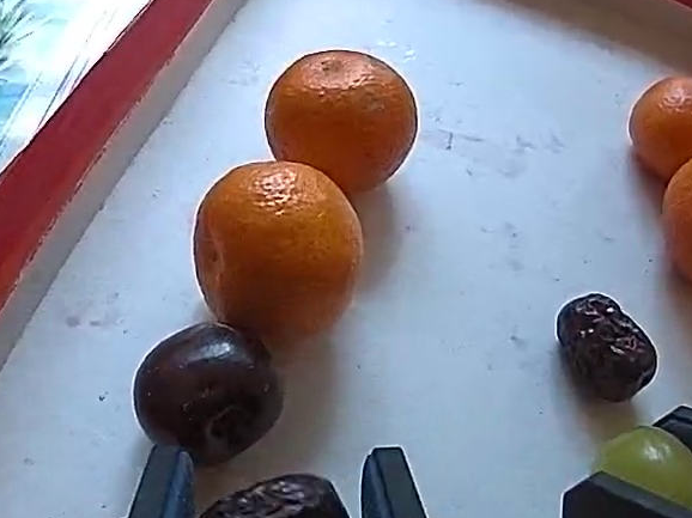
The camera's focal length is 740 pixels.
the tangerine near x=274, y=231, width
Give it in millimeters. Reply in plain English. 32 millimetres
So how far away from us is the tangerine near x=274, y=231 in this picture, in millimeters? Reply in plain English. Its depth is about 133 millimetres.
